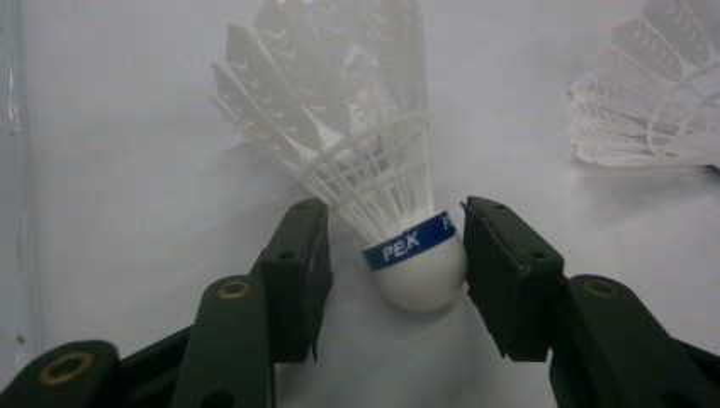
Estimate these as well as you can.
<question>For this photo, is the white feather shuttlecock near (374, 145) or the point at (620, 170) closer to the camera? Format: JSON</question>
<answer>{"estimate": "white feather shuttlecock near (374, 145)"}</answer>
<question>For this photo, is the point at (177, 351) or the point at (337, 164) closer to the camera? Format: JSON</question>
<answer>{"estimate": "point at (177, 351)"}</answer>
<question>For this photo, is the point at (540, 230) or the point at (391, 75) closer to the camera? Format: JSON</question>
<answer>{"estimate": "point at (391, 75)"}</answer>
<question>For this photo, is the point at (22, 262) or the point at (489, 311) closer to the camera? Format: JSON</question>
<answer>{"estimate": "point at (489, 311)"}</answer>
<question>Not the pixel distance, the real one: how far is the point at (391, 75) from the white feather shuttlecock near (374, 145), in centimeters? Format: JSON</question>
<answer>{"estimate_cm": 1.6}</answer>
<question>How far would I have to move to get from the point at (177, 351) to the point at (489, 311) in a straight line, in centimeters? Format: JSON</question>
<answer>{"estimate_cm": 6.1}</answer>
